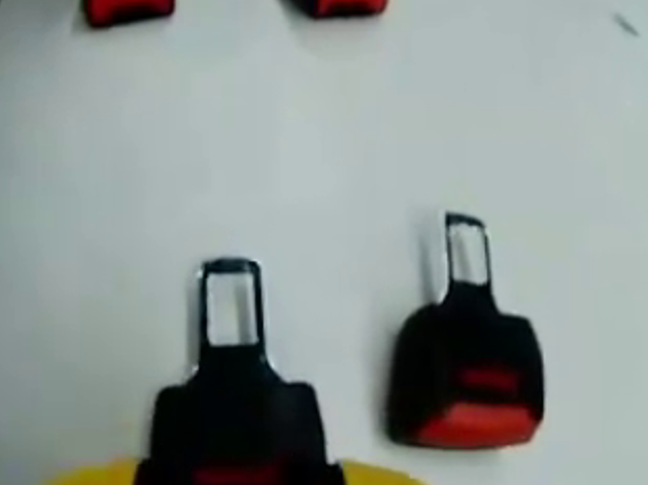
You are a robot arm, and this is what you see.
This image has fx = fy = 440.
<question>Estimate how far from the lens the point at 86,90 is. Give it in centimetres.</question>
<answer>It's 18.1 cm away.</answer>
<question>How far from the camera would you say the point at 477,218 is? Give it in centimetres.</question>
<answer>Approximately 17.3 cm.</answer>
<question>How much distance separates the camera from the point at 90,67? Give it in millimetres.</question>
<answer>I'd say 188 mm.</answer>
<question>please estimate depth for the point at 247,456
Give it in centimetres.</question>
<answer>Roughly 10.7 cm.</answer>
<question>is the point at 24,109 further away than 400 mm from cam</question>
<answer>no</answer>
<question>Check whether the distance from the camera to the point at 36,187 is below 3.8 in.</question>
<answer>no</answer>
